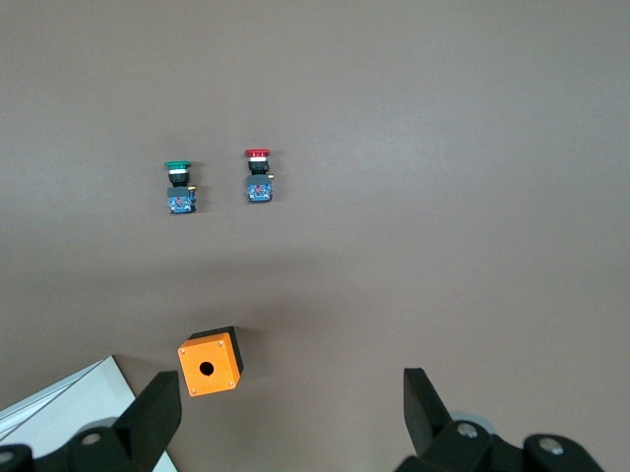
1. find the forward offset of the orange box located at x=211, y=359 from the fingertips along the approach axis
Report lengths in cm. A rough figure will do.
~39 centimeters
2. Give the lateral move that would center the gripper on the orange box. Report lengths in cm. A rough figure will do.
Left: 14 centimeters
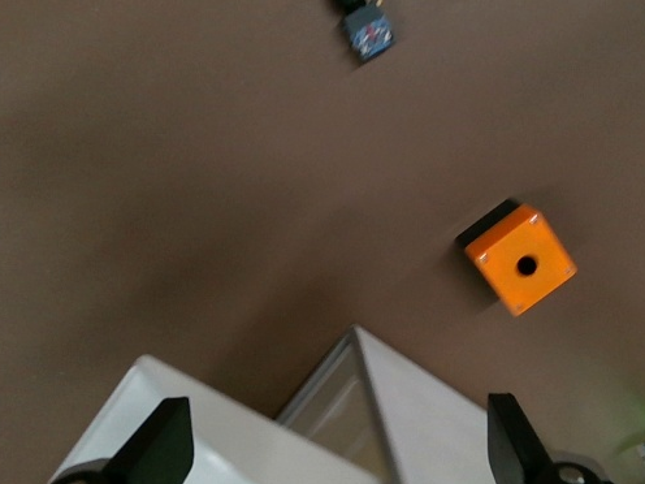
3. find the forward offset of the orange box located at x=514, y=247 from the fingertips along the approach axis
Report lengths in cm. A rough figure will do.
~30 centimeters
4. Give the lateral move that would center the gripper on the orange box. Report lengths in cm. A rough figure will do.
Right: 14 centimeters
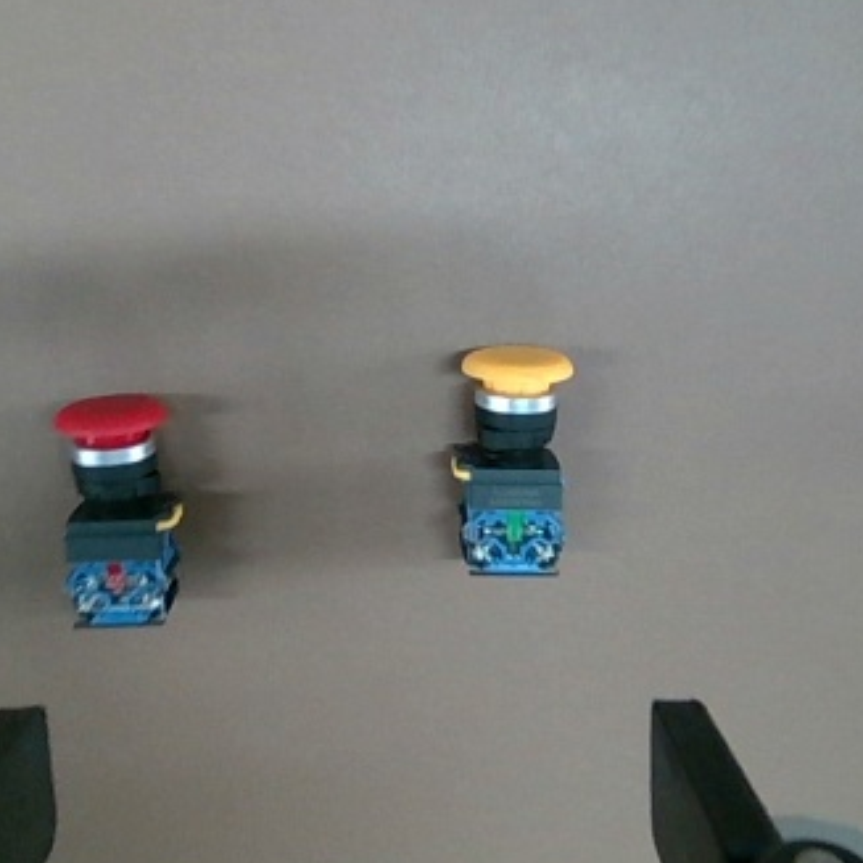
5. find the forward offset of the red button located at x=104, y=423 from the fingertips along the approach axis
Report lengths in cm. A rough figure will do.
~19 centimeters
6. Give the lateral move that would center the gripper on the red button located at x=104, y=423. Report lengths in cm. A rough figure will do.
Left: 10 centimeters
